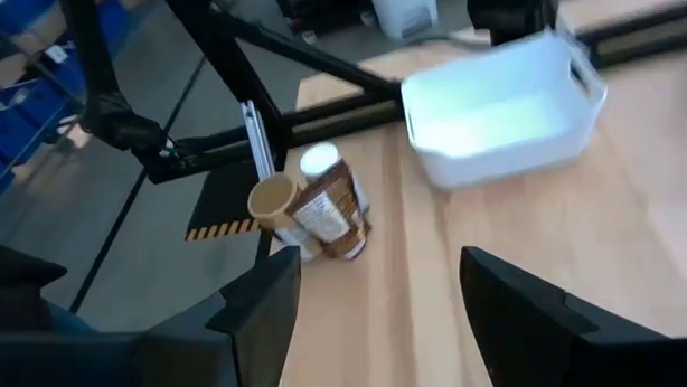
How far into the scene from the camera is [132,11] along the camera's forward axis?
159.25 inches

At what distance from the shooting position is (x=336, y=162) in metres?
0.38

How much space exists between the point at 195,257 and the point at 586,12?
174.0 cm

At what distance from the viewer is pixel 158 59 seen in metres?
3.47

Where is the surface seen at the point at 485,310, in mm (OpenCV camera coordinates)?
(35, 29, 88)

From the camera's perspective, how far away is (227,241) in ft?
5.74

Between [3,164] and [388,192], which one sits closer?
[388,192]

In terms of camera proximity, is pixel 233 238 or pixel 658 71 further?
pixel 233 238

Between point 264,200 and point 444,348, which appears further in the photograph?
point 264,200

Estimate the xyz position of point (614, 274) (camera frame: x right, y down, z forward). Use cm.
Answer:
(24.5, 7.3, 32.1)

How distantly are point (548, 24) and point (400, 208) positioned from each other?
280mm

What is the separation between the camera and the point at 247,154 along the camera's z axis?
2.031 ft

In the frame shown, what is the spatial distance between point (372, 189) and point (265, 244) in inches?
6.41

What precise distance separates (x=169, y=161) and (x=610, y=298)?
2.157 ft

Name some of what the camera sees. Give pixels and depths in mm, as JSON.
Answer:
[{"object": "brown packet", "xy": [327, 213], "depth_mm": 375}, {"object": "tan jar", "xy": [271, 201], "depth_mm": 376}, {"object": "white-topped jar", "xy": [320, 162], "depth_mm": 389}]

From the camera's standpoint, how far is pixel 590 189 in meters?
0.38

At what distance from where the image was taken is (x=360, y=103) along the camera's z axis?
573mm

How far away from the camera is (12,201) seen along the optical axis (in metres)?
2.87
